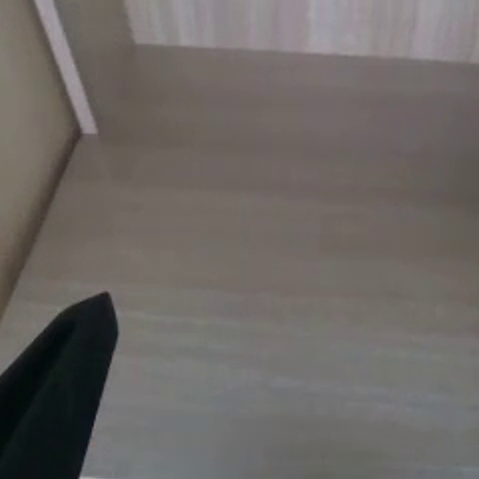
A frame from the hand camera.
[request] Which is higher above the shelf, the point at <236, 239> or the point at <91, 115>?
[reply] It's the point at <91, 115>.
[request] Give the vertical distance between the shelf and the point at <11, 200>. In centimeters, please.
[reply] Its height is 2.7 cm.
